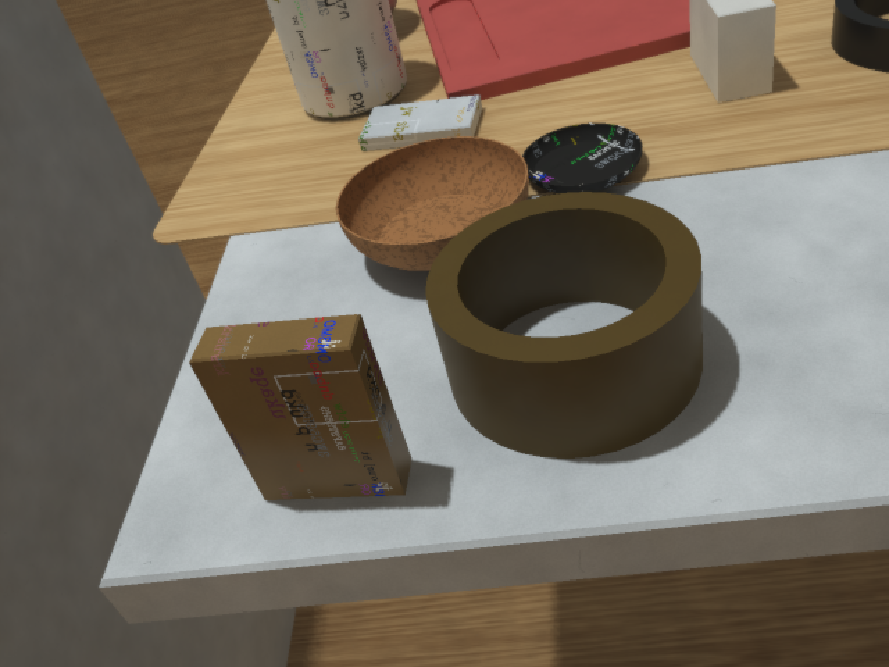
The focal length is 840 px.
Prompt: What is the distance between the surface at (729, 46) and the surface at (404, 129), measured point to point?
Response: roughly 18.5 cm

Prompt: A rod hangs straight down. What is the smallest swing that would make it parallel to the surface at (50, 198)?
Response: roughly 0°

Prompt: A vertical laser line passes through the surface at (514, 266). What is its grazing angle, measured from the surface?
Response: roughly 0°

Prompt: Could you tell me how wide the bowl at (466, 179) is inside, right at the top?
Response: roughly 9.2 cm

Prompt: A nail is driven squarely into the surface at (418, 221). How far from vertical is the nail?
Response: roughly 0°

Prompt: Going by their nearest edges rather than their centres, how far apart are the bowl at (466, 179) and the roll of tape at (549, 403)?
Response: roughly 1.8 cm

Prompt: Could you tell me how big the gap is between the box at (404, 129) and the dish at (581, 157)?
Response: roughly 4.8 cm

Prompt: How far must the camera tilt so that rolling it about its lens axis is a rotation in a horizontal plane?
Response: roughly 50°

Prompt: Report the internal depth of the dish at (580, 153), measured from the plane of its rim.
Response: roughly 0.8 cm

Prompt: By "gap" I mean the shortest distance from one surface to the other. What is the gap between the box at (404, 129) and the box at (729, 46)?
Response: roughly 13.0 cm

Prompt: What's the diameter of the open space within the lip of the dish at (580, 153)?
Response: roughly 6.0 cm

